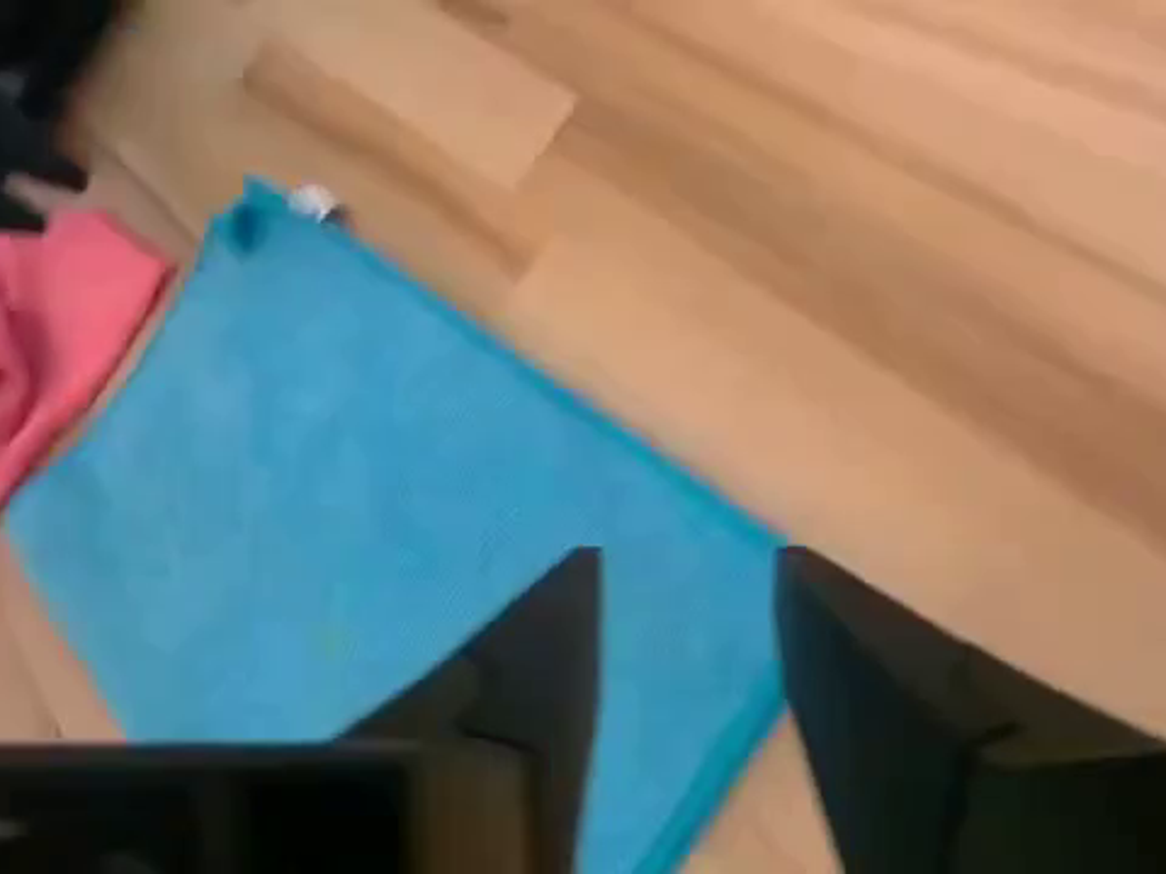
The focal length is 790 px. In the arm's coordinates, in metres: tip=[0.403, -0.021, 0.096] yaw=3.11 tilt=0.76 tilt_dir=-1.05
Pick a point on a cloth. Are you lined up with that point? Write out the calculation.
Cloth: at (336, 474)
Spot straight below the gripper: (853, 610)
Error right in the image ≈ -0.177 m
Error up in the image ≈ 0.051 m
Image right, in the arm's axes = (cos(yaw), sin(yaw)) = (cos(3.11), sin(3.11)) = (-1.000, 0.032)
Image up, in the arm's axes = (-sin(yaw), cos(yaw)) = (-0.032, -1.000)
Move = error right × image right + error up × image up = -0.177 × (-1.000, 0.032) + 0.051 × (-0.032, -1.000) = (0.175, -0.057) m
Goal = tip + move = (0.403, -0.021) + (0.175, -0.057) = (0.578, -0.078) m
Length of the move = √(0.175² + (-0.057)²) = 0.184 m
Lined up (within 0.02 m)? 0.184 ≥ 0.02, so no
